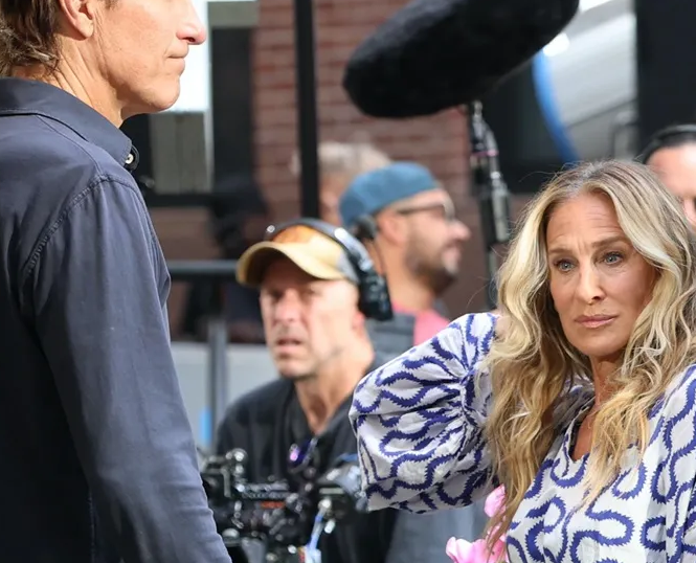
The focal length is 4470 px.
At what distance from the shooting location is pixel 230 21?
12.1 m

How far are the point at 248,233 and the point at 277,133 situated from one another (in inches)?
53.0

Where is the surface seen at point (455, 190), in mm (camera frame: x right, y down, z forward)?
(576, -484, 23903)

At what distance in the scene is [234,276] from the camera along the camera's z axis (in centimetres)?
1337

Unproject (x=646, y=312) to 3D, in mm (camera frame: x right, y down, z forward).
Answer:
(456, 47, 6835)

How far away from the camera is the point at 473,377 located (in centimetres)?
740

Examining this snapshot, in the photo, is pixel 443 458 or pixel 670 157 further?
pixel 670 157

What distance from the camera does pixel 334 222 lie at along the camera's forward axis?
19.4 metres

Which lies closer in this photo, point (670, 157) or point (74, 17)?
point (74, 17)

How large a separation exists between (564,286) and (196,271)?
6.38m

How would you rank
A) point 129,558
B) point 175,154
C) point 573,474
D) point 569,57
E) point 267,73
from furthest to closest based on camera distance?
point 267,73 → point 569,57 → point 175,154 → point 573,474 → point 129,558

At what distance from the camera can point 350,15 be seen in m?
24.4

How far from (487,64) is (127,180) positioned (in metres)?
7.68

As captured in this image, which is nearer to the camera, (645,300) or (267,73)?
(645,300)

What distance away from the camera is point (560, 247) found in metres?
7.06

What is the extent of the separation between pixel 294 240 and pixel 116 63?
20.9 ft

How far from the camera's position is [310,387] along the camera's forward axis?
12364 mm

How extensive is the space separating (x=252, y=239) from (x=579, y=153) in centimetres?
331

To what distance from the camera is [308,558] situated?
34.5 ft

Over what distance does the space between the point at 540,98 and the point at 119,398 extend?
593 inches

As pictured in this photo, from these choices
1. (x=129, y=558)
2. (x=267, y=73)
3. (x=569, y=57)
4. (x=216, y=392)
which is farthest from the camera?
(x=267, y=73)

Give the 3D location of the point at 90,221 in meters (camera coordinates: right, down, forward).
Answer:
(-0.33, -0.08, 5.76)

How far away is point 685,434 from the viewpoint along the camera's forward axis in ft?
21.1
